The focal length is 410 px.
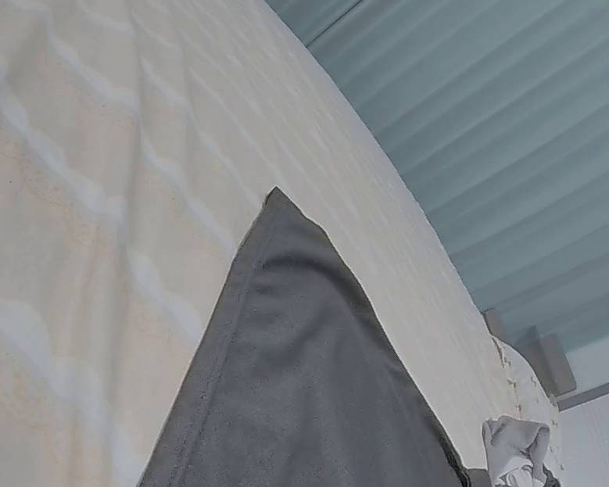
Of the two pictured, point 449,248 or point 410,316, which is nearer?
point 410,316

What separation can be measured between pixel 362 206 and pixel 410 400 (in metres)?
0.310

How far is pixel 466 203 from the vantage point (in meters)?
1.714

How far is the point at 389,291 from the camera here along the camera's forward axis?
0.537 metres

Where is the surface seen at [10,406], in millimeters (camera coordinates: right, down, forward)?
(-90, 50, 98)

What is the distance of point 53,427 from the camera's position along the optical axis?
10.7 centimetres

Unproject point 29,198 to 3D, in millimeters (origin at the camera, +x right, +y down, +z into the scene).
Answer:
(-112, -24, 146)

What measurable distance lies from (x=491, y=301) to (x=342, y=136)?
137.1 cm

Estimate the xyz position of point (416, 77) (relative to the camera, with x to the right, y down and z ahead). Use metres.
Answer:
(0.432, -0.605, 1.550)

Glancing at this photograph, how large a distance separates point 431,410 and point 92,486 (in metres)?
0.404

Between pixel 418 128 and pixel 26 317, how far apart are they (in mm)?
1664

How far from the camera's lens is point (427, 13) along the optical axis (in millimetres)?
1451

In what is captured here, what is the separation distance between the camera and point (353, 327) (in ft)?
1.134

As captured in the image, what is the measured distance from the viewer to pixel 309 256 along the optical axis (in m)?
0.328

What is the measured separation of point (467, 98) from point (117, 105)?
157.2cm

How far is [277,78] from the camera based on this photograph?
2.128 feet

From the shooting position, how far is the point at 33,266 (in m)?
0.132

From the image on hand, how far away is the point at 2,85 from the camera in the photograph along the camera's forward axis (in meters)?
0.162

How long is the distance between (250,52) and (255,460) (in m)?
0.581

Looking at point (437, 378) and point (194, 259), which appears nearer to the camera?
point (194, 259)

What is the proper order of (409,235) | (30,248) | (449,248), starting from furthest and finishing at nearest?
(449,248)
(409,235)
(30,248)

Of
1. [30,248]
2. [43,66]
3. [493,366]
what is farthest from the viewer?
[493,366]

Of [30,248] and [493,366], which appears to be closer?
[30,248]
